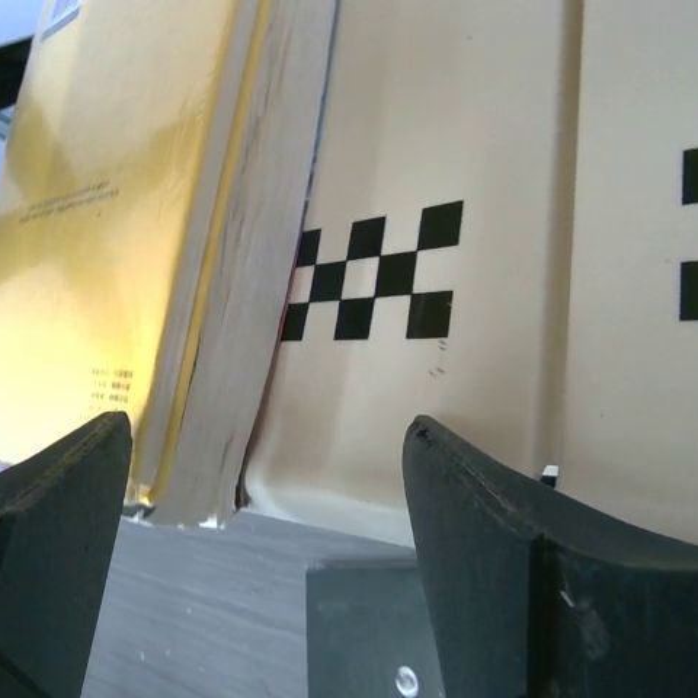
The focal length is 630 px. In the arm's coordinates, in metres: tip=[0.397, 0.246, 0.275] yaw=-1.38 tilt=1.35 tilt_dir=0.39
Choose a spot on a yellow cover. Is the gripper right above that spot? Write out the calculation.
Yellow cover: pixel (108, 138)
Where the gripper would land: (343, 456)
Gap right in the picture ≈ -0.054 m
Gap up in the picture ≈ 0.108 m
Picture right, in the arm's axes = (cos(yaw), sin(yaw)) = (cos(-1.38), sin(-1.38)) = (0.190, -0.982)
Picture up, in the arm's axes = (-sin(yaw), cos(yaw)) = (0.982, 0.190)
Move = gap right × picture right + gap up × picture up = -0.054 × (0.190, -0.982) + 0.108 × (0.982, 0.190) = (0.096, 0.074) m
Goal = tip + move = (0.397, 0.246) + (0.096, 0.074) = (0.493, 0.320) m
Length of the move = √(0.096² + 0.074²) = 0.121 m
Lined up (within 0.02 m)? 0.121 ≥ 0.02, so no
